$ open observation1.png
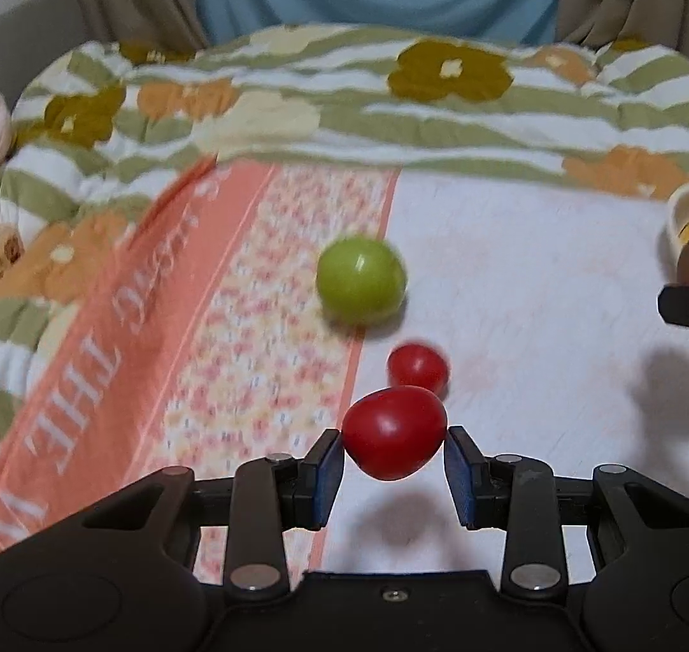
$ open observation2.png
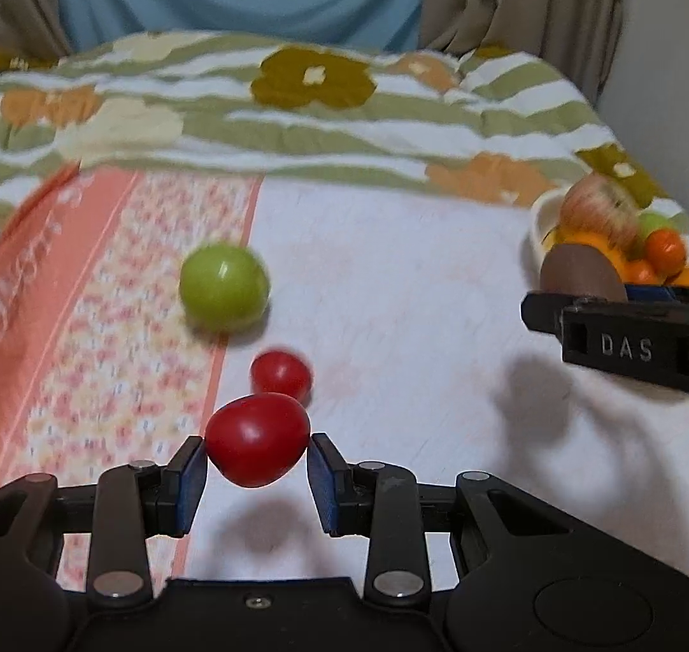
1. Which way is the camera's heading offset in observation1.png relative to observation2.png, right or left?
left
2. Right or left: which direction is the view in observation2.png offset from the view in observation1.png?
right
